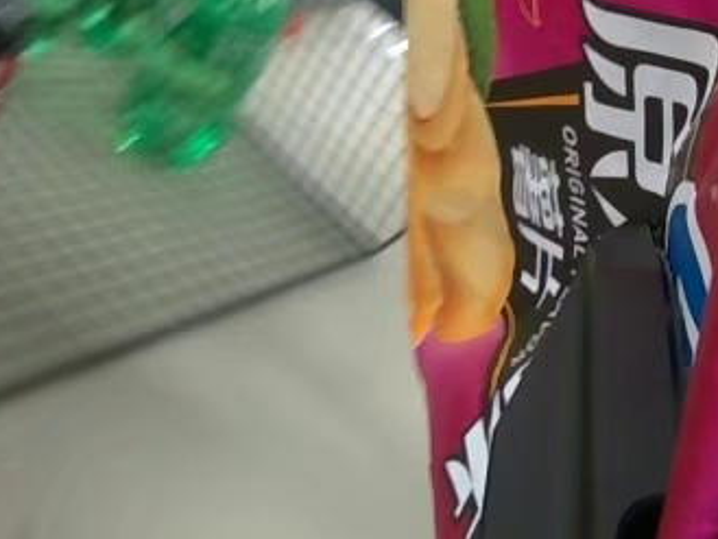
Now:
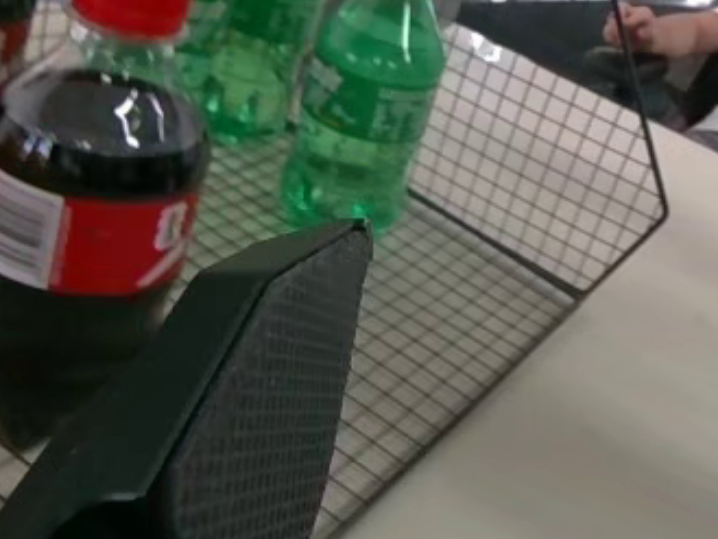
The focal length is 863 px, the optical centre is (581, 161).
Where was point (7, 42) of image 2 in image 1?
out of view
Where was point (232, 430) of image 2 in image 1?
on the gripper
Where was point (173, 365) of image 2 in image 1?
on the gripper
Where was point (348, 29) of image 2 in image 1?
out of view
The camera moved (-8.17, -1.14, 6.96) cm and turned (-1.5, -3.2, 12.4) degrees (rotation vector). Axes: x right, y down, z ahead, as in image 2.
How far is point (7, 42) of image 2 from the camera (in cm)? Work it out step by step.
In image 1: out of view, so can't triangulate
Depth ≈ 29.3 cm
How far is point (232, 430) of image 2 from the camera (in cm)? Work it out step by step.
In image 1: it moves with the camera, so can't triangulate
Depth ≈ 6.5 cm
